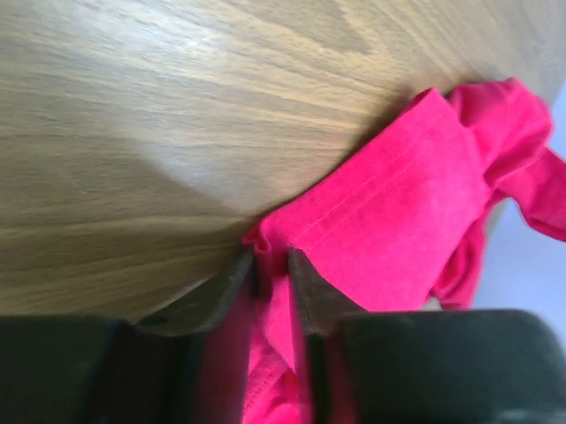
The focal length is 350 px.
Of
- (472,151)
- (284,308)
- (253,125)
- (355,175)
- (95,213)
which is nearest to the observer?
(95,213)

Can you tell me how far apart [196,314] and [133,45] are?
0.232 feet

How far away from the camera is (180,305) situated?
0.09 meters

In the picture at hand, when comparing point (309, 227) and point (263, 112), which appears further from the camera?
point (309, 227)

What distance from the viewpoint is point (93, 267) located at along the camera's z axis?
0.349ft

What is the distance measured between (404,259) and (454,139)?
0.272 ft

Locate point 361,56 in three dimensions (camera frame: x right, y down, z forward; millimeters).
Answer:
(35, -74, 158)

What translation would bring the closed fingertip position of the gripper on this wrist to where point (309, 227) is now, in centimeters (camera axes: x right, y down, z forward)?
(1.7, -1.1, 1.3)

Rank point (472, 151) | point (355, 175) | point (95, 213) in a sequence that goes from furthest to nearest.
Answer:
1. point (472, 151)
2. point (355, 175)
3. point (95, 213)

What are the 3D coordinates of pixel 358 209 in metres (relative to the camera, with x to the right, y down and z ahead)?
(0.037, -0.004, 0.177)

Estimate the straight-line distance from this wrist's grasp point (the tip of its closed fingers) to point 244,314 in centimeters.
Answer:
4.3

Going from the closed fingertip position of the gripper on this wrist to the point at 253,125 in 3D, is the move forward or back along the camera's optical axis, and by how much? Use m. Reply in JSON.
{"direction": "back", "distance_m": 0.020}

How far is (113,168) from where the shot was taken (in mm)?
99

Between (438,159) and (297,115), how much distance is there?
10.3 centimetres

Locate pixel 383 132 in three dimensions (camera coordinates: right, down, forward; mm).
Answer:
(53, -46, 186)

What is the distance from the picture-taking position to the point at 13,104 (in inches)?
3.03

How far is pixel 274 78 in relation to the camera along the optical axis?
12.7 cm

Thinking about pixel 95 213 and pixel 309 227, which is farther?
pixel 309 227

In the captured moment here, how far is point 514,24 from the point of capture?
281 mm

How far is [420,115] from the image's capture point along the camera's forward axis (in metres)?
0.19

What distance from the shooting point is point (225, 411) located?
0.08m

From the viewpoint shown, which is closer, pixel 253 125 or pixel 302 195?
pixel 253 125

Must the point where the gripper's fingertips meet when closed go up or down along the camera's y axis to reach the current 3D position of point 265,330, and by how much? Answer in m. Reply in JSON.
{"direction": "down", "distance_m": 0.034}

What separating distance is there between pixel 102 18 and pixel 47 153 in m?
0.04

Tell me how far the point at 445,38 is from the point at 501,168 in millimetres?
119

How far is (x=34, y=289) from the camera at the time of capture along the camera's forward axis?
0.10m

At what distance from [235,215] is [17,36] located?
3.41 inches
